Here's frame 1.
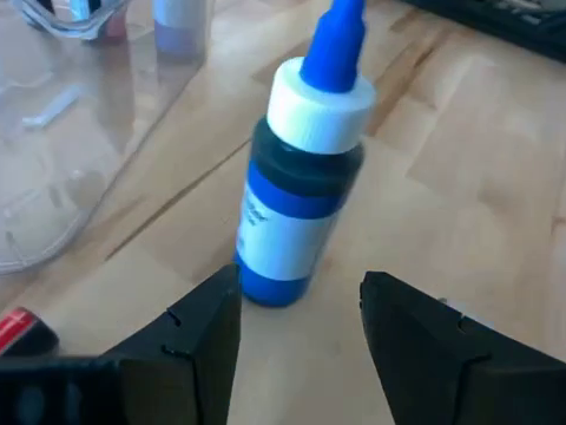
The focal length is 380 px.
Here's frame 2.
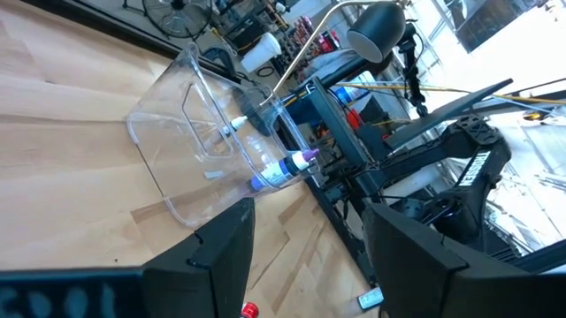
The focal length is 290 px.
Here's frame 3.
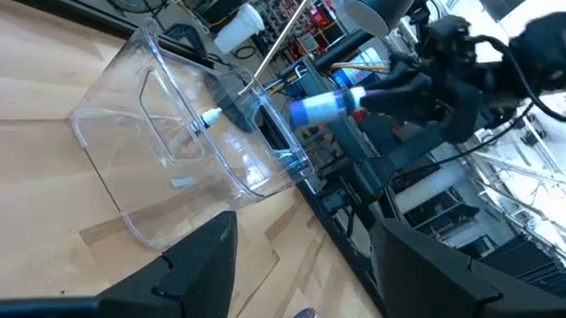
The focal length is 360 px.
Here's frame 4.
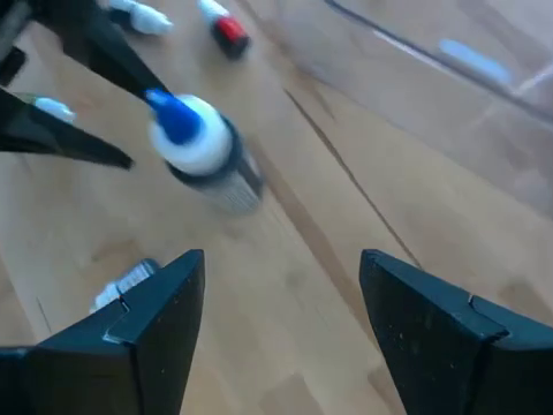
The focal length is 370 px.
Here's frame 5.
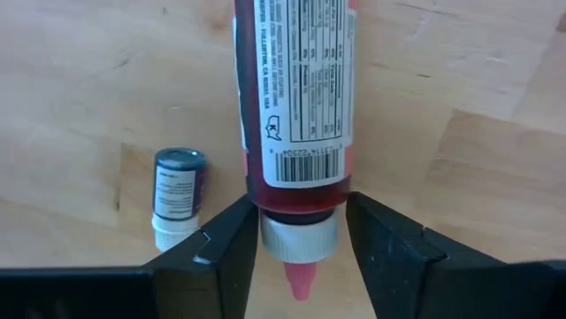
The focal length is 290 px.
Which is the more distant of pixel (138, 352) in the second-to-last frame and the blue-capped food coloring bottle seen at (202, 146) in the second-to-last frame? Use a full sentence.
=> Of pixel (138, 352) in the second-to-last frame and the blue-capped food coloring bottle seen at (202, 146) in the second-to-last frame, the one farther from the camera is the blue-capped food coloring bottle seen at (202, 146) in the second-to-last frame.
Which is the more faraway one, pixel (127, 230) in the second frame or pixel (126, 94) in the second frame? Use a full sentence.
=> Between pixel (126, 94) in the second frame and pixel (127, 230) in the second frame, the one that lies farther from the camera is pixel (126, 94) in the second frame.
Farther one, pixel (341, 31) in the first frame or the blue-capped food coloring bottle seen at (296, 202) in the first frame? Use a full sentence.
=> Between pixel (341, 31) in the first frame and the blue-capped food coloring bottle seen at (296, 202) in the first frame, the more distant from the lens is the blue-capped food coloring bottle seen at (296, 202) in the first frame.
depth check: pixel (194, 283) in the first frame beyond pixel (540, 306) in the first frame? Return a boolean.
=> false
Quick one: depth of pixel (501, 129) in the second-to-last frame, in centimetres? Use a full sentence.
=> The depth at pixel (501, 129) in the second-to-last frame is 22.4 cm.
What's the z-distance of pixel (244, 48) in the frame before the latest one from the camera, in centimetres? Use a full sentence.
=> The range from the camera to pixel (244, 48) in the frame before the latest one is 24.5 cm.
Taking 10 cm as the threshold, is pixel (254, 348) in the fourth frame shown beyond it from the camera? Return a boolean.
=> true
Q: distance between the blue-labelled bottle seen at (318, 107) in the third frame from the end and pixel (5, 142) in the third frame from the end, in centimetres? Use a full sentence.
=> Taking depth into account, the blue-labelled bottle seen at (318, 107) in the third frame from the end and pixel (5, 142) in the third frame from the end are 31.0 cm apart.
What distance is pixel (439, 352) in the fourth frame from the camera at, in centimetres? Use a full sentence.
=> In camera coordinates, pixel (439, 352) in the fourth frame has a depth of 7.2 cm.
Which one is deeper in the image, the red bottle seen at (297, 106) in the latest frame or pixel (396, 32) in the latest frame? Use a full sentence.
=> Of pixel (396, 32) in the latest frame and the red bottle seen at (297, 106) in the latest frame, the one sitting further away is pixel (396, 32) in the latest frame.
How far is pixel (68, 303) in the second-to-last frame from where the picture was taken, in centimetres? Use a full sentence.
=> From the lens, pixel (68, 303) in the second-to-last frame is about 23.2 cm away.
